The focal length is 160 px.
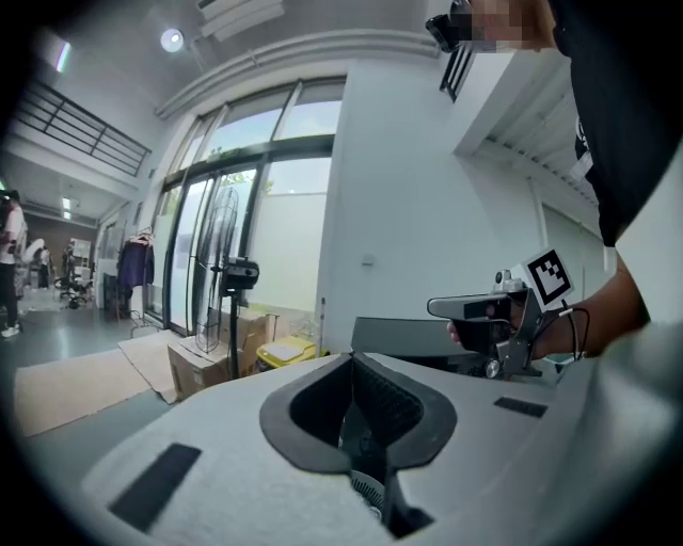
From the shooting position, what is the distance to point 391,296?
3.723 ft

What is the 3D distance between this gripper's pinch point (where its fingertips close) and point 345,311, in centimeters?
107.7

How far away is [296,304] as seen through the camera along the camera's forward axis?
4.831 ft

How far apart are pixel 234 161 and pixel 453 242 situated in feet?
8.54

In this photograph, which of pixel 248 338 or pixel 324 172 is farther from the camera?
pixel 324 172

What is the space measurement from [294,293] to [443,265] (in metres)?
1.31

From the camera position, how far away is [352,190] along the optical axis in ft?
3.94

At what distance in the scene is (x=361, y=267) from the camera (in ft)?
3.83

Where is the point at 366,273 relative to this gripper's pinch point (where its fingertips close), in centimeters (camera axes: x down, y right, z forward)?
(-5.2, 15.0, 105.2)

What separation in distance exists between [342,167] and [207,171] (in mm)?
2060

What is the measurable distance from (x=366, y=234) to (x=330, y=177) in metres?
0.58

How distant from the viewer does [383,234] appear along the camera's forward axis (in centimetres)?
116.1

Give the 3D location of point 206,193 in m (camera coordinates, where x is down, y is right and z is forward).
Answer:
(-1.072, -1.849, 1.632)

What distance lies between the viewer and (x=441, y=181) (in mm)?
1131

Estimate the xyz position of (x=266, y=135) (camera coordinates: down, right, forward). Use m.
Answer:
(-1.831, -1.043, 1.628)

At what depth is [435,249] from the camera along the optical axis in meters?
1.12

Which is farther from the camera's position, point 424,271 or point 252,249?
point 252,249

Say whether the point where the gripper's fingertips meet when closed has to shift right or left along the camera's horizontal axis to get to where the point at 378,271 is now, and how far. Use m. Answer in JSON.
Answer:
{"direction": "right", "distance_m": 0.235}

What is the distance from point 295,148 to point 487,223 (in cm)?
206.8

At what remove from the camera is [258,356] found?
0.89 meters

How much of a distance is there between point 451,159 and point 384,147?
63.2cm

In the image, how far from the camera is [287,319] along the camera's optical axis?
1.40 metres

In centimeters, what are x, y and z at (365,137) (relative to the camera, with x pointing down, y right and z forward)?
(-125.5, 18.9, 121.3)

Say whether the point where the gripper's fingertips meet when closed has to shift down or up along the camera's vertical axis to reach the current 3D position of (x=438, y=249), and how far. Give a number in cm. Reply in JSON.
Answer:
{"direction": "up", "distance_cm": 23.9}
